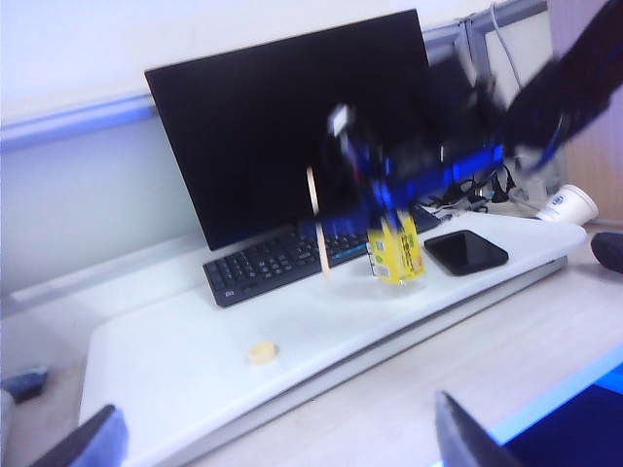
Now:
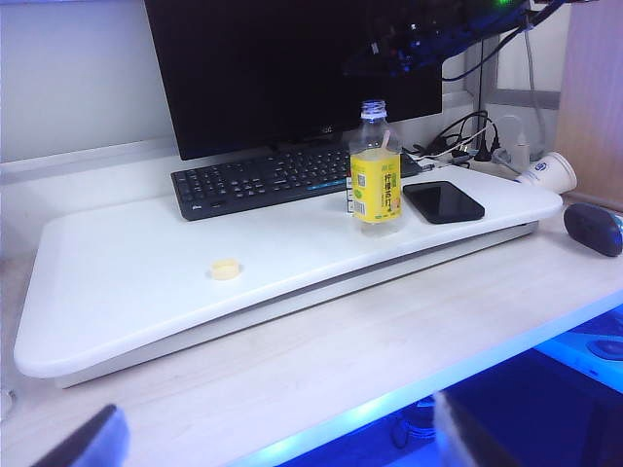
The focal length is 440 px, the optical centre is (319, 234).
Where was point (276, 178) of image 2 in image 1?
[301, 253]
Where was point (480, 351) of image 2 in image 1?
[530, 402]
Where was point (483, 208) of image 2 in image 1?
[506, 252]
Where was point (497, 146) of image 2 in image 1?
[512, 185]
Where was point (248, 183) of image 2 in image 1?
[275, 262]
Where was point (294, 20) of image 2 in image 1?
[296, 109]
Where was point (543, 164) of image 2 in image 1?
[560, 198]
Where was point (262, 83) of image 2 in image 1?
[275, 168]
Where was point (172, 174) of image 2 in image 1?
[204, 266]
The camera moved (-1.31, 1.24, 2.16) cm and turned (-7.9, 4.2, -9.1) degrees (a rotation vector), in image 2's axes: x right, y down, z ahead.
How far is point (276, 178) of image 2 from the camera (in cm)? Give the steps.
Match in image 1: (301, 253)
Lens distortion: small
With the camera's turn undone = (301, 253) rotated by (7.9, -4.2, 9.1) degrees = (271, 187)
Disparity in y = 187 - 178 = 9 px, too small to triangulate
Depth ≈ 78.7 cm
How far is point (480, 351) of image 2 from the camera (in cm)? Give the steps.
Match in image 1: (530, 402)
Lens distortion: small
With the camera's turn undone = (530, 402) rotated by (7.9, -4.2, 9.1) degrees = (461, 358)
Disparity in x = 461 - 480 = -19 px
Pixels from centre = 461 - 319 = 142 px
Depth = (focal length × move right - pixels from centre × move ahead) / disparity = (440 × (-1.31) - 142 × 2.16) / (-19) = (-576.4 - 306.72) / (-19) = -883.12 / (-19) = 46.5 cm
